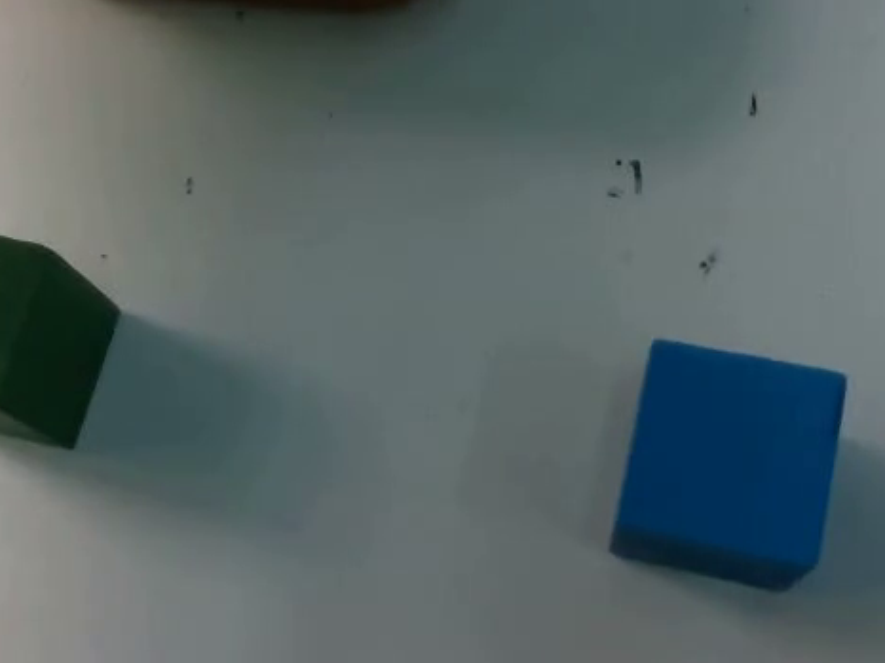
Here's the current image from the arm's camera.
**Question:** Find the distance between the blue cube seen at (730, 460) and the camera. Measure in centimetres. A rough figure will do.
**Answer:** 29 cm

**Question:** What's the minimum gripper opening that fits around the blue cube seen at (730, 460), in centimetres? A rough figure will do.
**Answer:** 5 cm

